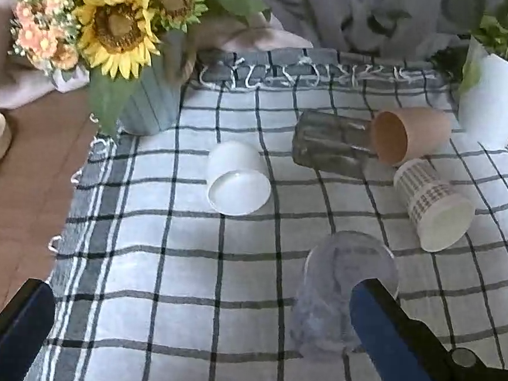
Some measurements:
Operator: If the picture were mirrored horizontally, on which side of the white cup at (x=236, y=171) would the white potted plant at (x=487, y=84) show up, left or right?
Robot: Left.
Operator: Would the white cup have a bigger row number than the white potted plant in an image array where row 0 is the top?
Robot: Yes.
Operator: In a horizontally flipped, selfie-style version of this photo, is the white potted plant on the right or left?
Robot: Left.
